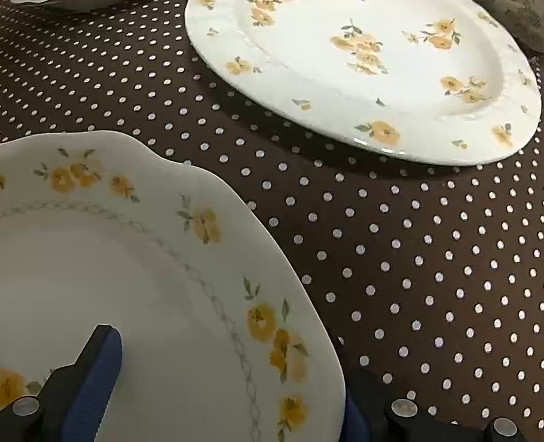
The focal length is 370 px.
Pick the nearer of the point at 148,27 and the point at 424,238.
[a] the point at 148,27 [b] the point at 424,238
[b]
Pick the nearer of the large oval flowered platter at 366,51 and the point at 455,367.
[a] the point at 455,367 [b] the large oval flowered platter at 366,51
[a]
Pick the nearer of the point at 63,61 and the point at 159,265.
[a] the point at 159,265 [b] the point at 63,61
[a]
